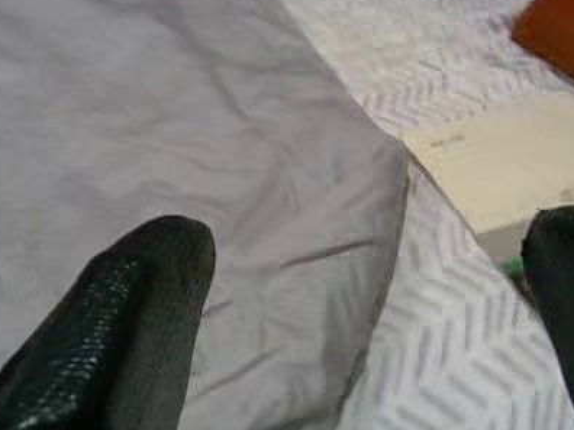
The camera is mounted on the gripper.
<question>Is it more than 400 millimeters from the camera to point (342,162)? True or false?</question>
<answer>true</answer>
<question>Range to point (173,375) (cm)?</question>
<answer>8.7</answer>
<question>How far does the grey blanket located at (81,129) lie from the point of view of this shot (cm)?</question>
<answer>59.3</answer>
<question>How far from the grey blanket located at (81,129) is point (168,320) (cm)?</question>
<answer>55.3</answer>
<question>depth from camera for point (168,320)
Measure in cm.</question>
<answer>8.3</answer>
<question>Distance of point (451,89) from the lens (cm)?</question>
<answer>62.9</answer>
